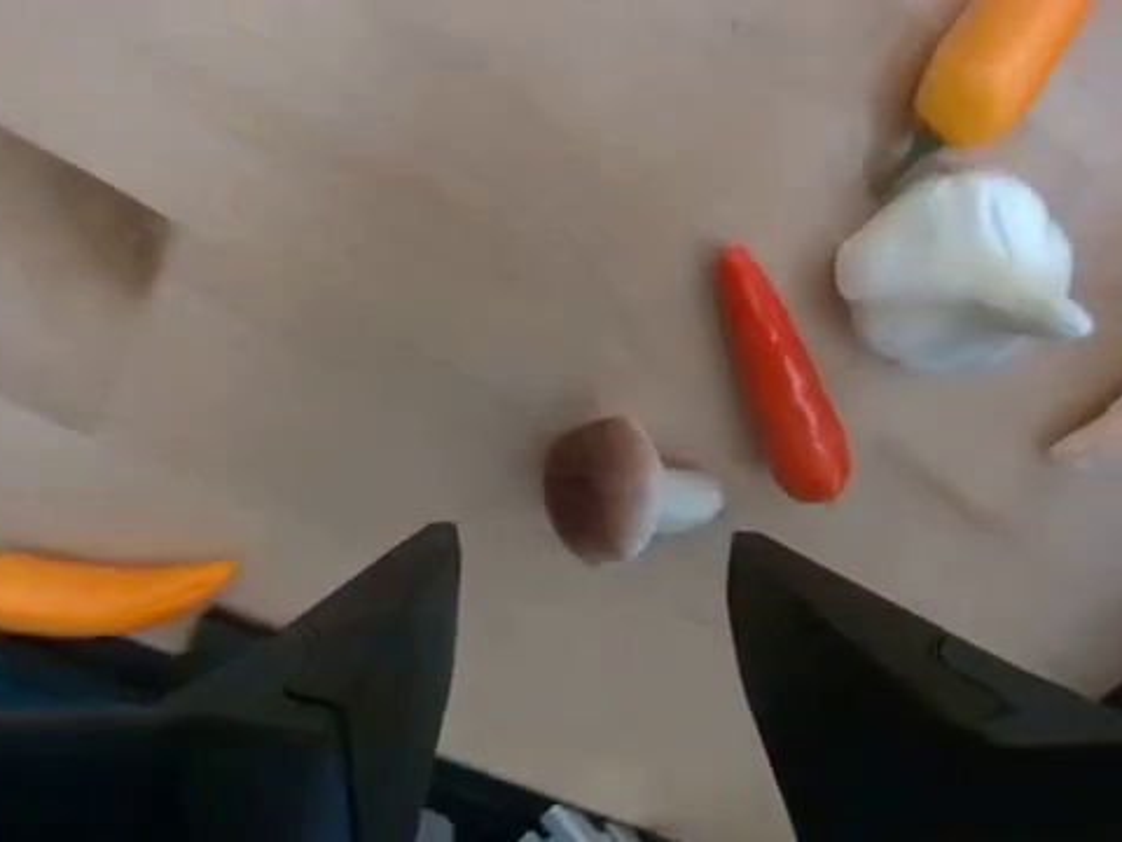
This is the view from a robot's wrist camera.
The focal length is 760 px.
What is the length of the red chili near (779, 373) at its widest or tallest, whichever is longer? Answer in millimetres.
52 mm.
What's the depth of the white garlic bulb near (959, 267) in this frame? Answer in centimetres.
12.2 cm.
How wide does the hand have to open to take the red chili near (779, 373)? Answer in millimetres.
14 mm.
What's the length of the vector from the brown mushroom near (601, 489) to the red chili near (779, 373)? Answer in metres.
0.039 m.
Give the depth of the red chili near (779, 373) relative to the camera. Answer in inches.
5.5 in.
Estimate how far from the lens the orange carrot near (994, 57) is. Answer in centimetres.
11.5 cm.
